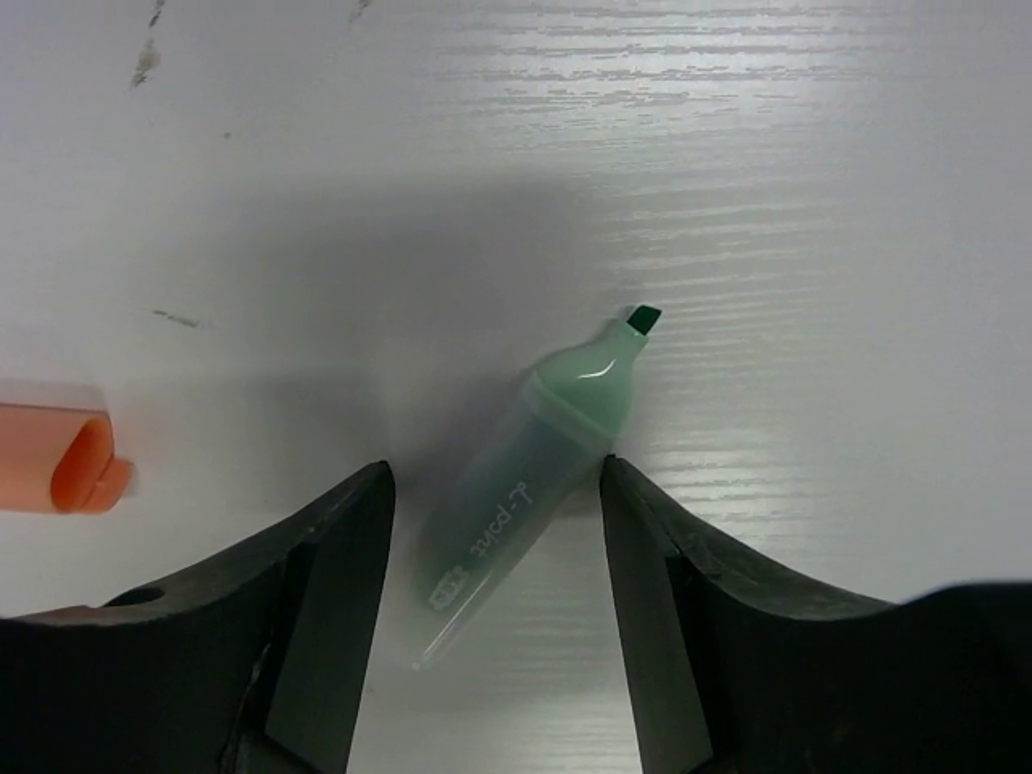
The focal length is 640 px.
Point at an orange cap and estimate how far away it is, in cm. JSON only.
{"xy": [58, 463], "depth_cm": 13.7}
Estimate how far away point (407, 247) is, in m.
0.137
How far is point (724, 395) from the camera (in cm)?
14.8
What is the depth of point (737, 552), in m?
0.089
